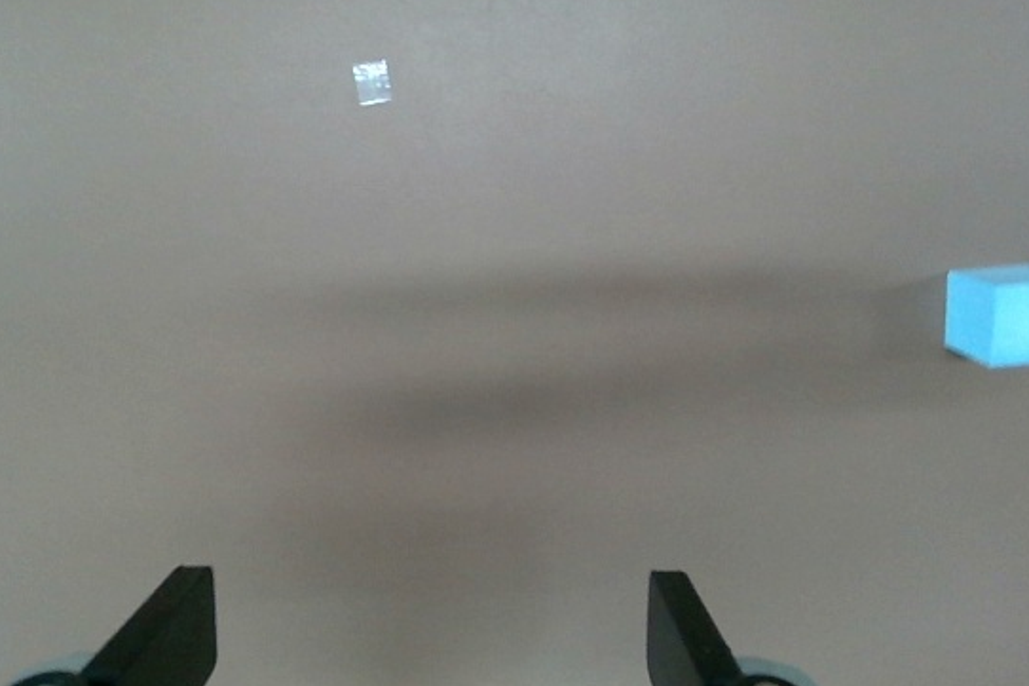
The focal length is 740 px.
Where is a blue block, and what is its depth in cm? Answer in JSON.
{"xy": [1010, 316], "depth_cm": 52.4}
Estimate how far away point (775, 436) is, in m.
0.593
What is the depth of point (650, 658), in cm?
15.1
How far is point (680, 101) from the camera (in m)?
0.528
